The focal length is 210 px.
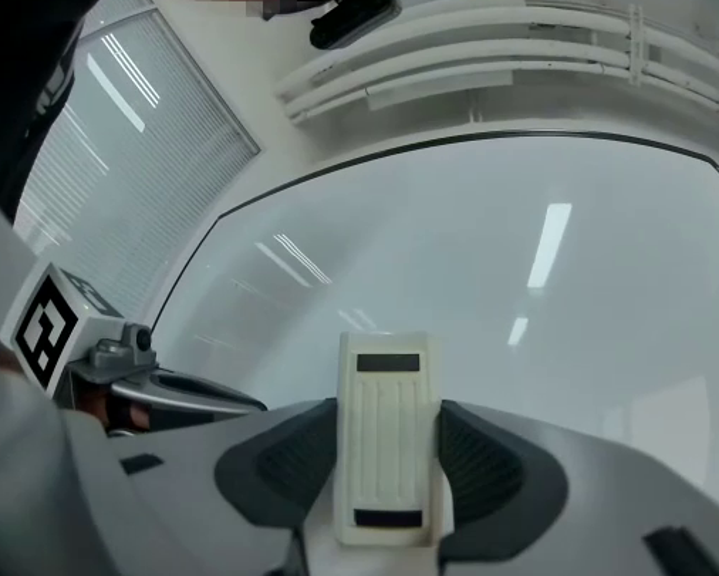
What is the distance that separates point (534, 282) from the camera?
126 mm

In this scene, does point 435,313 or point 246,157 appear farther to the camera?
point 246,157

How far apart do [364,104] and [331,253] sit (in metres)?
1.86

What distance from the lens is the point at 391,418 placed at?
0.291ft

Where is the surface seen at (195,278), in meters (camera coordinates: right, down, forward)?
(-0.403, -0.026, 0.470)

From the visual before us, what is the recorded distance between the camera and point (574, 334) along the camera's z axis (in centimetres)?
9.5

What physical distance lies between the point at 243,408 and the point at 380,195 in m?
0.28

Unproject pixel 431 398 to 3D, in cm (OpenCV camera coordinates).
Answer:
(3.3, 5.2, 9.0)

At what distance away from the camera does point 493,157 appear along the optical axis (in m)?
0.22

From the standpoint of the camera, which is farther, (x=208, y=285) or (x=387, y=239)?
(x=208, y=285)

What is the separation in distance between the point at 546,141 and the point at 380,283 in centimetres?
31.2

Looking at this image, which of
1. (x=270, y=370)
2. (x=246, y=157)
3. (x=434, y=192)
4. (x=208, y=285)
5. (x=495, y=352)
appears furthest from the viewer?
(x=246, y=157)

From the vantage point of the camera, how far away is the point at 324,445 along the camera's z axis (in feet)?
0.27

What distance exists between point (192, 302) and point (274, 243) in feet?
0.80

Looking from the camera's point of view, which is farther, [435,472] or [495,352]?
[495,352]

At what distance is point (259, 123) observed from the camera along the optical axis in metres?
1.14

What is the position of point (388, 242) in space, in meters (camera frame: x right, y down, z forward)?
(0.029, -0.047, 0.216)

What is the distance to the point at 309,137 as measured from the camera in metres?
1.47

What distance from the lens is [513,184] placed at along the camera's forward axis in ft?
0.61

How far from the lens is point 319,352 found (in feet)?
0.59

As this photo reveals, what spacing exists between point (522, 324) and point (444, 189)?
17.8cm

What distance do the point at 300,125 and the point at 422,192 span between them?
168.2cm

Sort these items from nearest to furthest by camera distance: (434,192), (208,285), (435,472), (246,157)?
1. (435,472)
2. (434,192)
3. (208,285)
4. (246,157)
